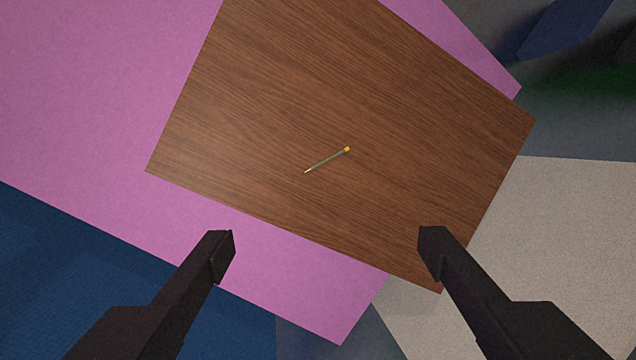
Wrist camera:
What is the depth gap between the gripper fingertips and the spot at (x=273, y=113), along the approach direction only? (Unit: centimeters) Tell me briefly. -> Something like 28.1 cm.
fingertips to the pen at (x=327, y=159), forward component along the approach axis only? (Unit: centimeters) Tell me briefly. -> 27.8 cm.
Sighting down the gripper, is the pen at (x=327, y=159) within 1.2 cm of that line? Write 1 for yes and 0 for no. -> 0
The spot at (x=335, y=83) is to the right of the end effector, true? Write 1 for yes and 0 for no. -> 1
fingertips to the spot at (x=360, y=208) under 75 cm? Write 1 for yes and 0 for no. -> 1
Let me know the depth of the spot at (x=335, y=83). (Unit: centimeters) Tell me briefly. -> It's 40.6 cm away.
Give me the side offset to the spot at (x=273, y=113), measured from the fingertips. (Unit: centimeters) Tell me briefly. -> Best guess: 7.9 cm left.
